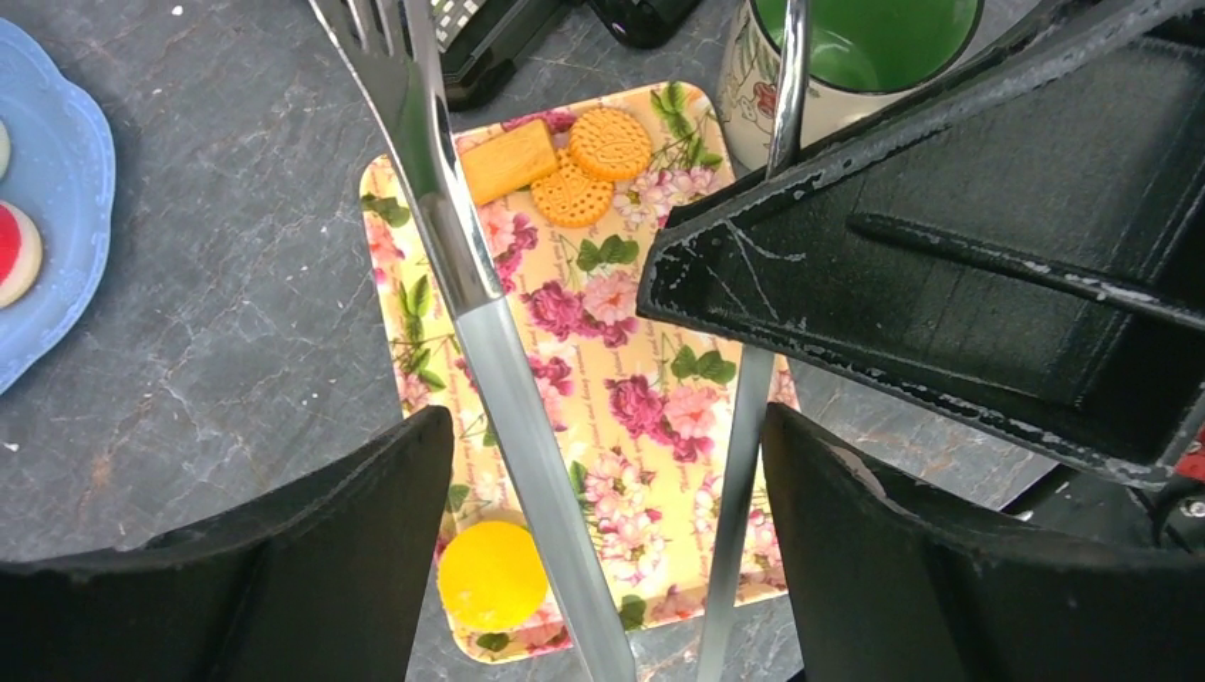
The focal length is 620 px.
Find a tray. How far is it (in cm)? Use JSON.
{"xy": [658, 375], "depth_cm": 35.2}
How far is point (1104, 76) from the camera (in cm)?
8.3
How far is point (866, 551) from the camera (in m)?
0.088
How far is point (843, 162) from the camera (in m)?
0.092
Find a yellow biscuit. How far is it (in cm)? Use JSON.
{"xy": [608, 135], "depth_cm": 35.0}
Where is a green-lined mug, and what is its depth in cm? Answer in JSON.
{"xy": [888, 43], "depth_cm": 29.7}
